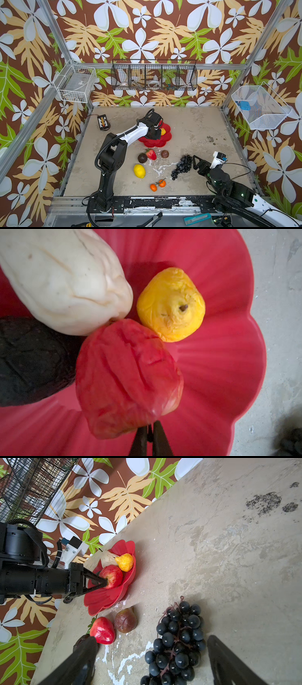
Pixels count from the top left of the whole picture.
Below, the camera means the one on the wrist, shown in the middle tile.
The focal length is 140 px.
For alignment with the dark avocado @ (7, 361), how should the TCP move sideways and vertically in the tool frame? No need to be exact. left 8cm, then up 5cm
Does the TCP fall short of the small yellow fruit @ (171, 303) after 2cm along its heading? yes
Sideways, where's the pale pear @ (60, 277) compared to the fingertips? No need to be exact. left 4cm
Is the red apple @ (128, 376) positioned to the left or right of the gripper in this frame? left
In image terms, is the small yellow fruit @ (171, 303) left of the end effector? no
